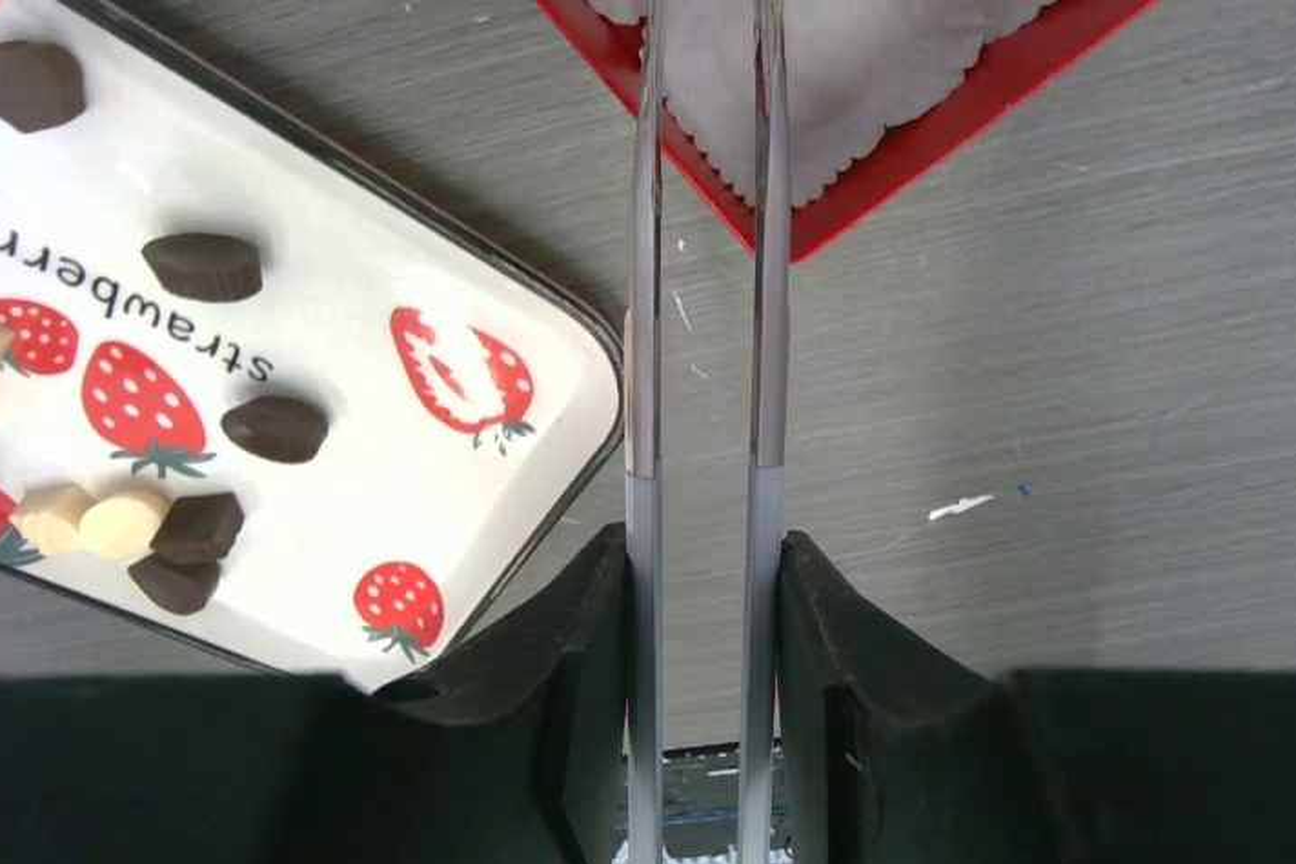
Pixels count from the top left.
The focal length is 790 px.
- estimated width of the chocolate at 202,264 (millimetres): 23
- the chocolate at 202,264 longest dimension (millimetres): 33
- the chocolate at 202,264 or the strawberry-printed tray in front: chocolate
